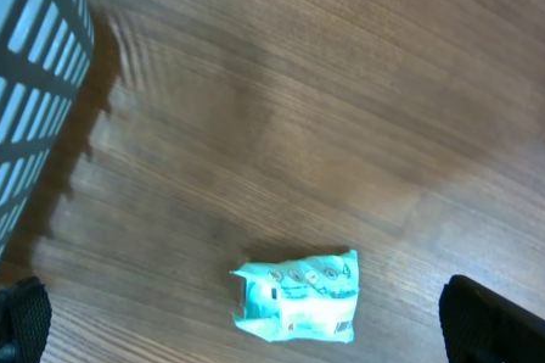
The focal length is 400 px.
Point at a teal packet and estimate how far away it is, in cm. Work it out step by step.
Pixel: (297, 296)
Endpoints: (242, 296), (358, 296)
Size in the image = 358 - 242 = 116 px
Real size ≈ 9.8 cm
Depth = focal length * real size / size in the image = 400 * 9.8 / 116 = 33.8 cm
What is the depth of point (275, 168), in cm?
34.6
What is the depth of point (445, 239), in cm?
37.6
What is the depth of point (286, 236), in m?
0.35
